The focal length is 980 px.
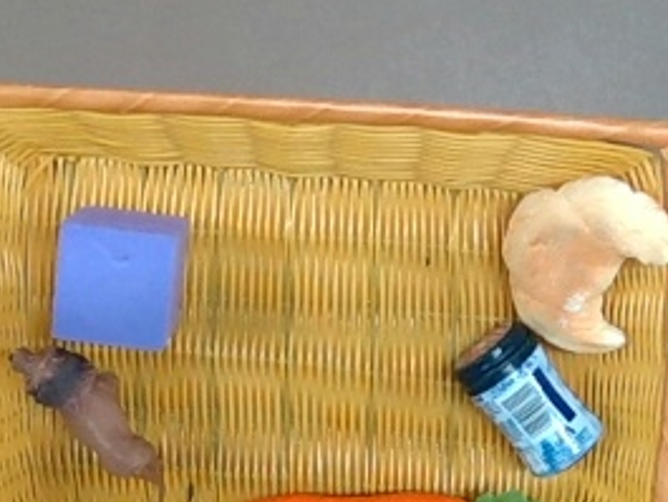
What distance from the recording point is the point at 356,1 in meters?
0.556

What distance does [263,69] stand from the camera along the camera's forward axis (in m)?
0.560

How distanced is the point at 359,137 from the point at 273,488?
0.213 metres

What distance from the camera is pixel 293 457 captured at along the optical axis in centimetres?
56.9

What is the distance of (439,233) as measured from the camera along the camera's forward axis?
21.92 inches

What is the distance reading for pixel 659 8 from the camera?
0.551 m

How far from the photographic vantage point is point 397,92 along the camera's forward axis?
558 mm

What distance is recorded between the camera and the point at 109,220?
519mm

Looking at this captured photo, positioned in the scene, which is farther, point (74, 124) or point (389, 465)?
point (389, 465)

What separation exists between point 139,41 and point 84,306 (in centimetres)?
15.8

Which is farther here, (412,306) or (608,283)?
(412,306)

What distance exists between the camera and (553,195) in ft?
1.675

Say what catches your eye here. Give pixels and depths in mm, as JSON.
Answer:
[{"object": "yellow tray", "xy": [306, 114], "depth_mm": 495}]

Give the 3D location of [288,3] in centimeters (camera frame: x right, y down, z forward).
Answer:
(-2.5, -13.6, 55.8)

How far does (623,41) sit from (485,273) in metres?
0.150

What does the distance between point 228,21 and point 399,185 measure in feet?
0.433

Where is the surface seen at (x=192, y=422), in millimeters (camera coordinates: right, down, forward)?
(-83, 101, 569)

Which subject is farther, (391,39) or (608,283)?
(391,39)
